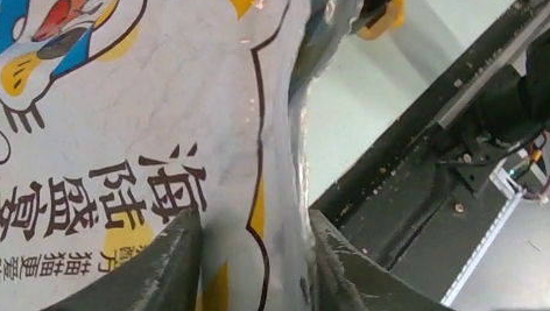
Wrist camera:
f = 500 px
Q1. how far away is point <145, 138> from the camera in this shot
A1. 15.1 cm

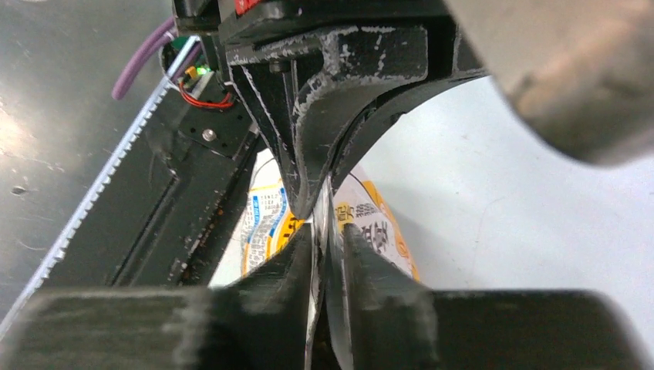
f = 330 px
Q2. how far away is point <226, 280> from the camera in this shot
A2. 37.8 cm

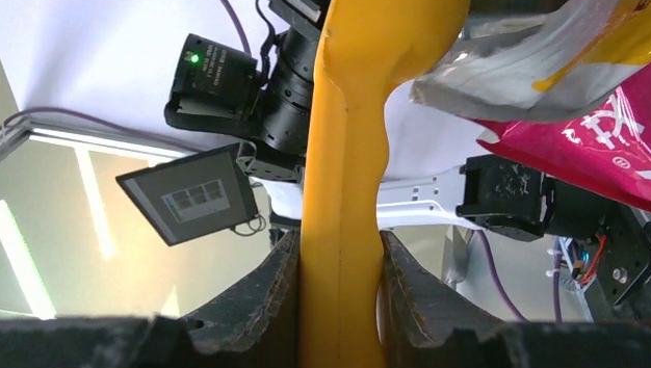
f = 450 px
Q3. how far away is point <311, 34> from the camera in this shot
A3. 28.2 cm

